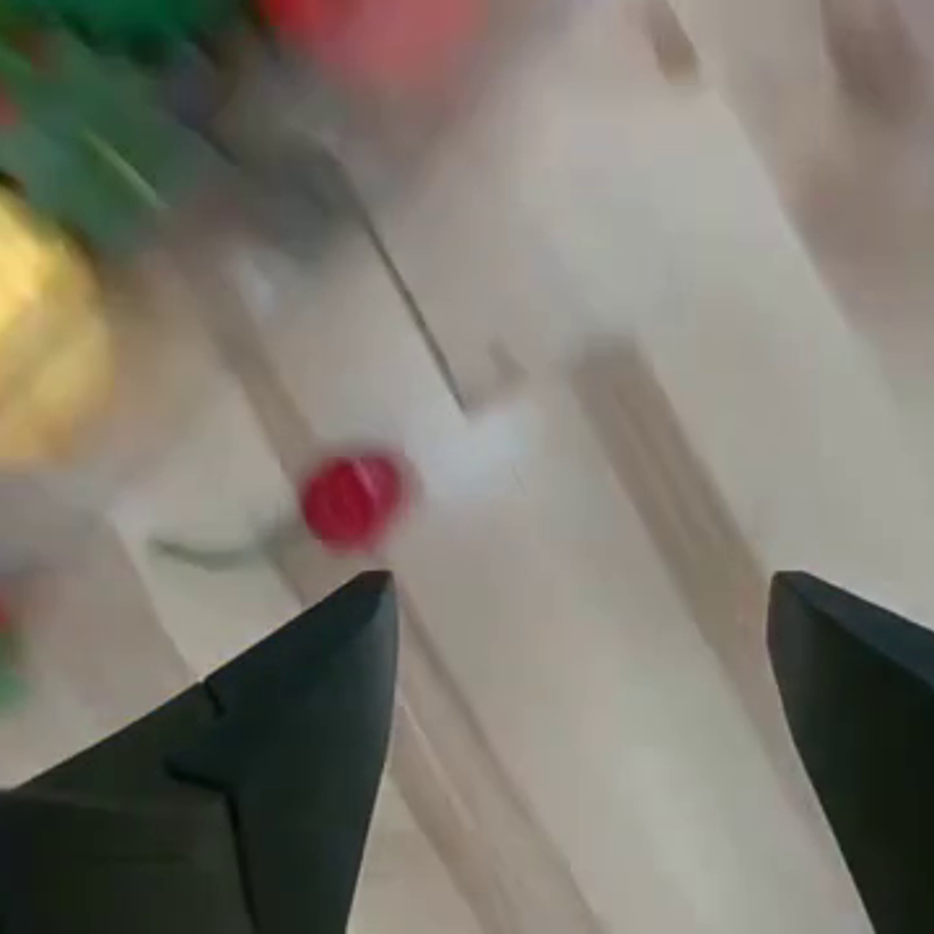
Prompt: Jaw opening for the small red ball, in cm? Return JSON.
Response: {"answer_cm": 2.3}

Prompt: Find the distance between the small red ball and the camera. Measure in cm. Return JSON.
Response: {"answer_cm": 18.3}

